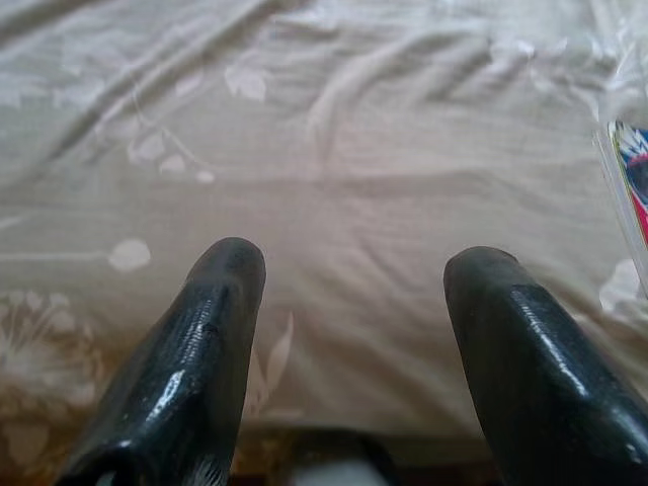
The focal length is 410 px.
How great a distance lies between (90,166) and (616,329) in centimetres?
34.8

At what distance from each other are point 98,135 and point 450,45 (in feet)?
0.951

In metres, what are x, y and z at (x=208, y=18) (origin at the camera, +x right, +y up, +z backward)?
(-0.093, 0.181, -0.330)

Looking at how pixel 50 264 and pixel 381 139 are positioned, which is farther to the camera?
pixel 381 139

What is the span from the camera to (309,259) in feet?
0.822

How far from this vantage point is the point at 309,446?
0.846ft

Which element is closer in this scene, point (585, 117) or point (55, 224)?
point (55, 224)

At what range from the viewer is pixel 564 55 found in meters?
0.368

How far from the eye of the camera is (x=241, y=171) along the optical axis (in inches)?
10.67

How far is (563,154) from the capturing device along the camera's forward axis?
1.027 ft

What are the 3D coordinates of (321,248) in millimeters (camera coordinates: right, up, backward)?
(-1, -4, -254)

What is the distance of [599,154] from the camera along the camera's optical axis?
318 millimetres

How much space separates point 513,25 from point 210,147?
12.11 inches

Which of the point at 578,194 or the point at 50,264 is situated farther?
the point at 578,194

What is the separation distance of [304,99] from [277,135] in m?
0.040

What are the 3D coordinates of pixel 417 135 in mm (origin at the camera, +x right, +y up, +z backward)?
(70, 80, -304)

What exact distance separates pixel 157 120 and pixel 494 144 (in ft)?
0.806

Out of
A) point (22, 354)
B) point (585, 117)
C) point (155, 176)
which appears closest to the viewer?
point (22, 354)

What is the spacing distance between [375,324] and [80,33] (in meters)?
0.302

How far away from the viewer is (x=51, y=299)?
224 mm

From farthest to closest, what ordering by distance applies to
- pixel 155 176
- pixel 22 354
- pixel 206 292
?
pixel 155 176, pixel 22 354, pixel 206 292

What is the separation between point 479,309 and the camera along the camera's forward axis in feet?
0.271

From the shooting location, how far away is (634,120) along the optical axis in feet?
1.119
